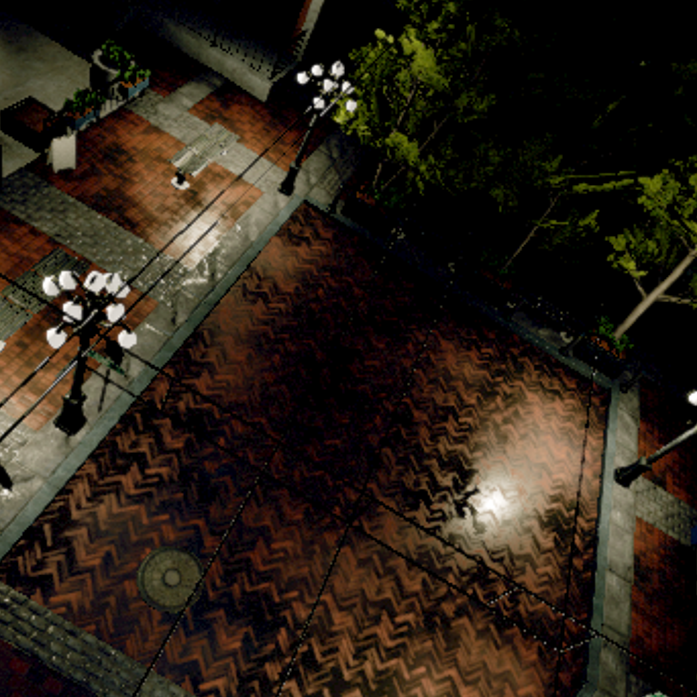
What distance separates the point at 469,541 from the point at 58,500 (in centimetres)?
764

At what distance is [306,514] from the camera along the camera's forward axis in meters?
11.8

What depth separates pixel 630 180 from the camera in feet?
47.5

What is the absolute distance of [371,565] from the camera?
1173cm

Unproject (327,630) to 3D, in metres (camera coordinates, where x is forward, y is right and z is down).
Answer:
(10.67, -0.37, 4.63)

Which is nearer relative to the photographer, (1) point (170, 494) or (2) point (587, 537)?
(1) point (170, 494)

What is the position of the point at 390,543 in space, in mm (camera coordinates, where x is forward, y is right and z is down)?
(12162, 753, 3621)

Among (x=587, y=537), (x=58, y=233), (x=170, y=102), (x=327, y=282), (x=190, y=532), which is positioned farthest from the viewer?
(x=170, y=102)

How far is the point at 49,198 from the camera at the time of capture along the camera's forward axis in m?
13.7

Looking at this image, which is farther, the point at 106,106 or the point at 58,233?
the point at 106,106

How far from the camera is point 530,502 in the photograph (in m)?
14.2

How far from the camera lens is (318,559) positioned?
11.4 metres

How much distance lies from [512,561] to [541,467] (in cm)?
269

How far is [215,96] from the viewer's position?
18.5m

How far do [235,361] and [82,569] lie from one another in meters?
4.99

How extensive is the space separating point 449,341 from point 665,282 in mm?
5347

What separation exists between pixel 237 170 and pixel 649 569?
533 inches

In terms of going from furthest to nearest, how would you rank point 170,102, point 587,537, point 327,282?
point 170,102 → point 327,282 → point 587,537

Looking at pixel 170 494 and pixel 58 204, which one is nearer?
pixel 170 494

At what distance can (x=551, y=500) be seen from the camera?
14496 mm

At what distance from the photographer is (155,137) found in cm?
1633

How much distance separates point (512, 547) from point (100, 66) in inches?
572

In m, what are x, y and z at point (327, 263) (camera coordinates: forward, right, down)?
(16.24, -0.57, -2.12)
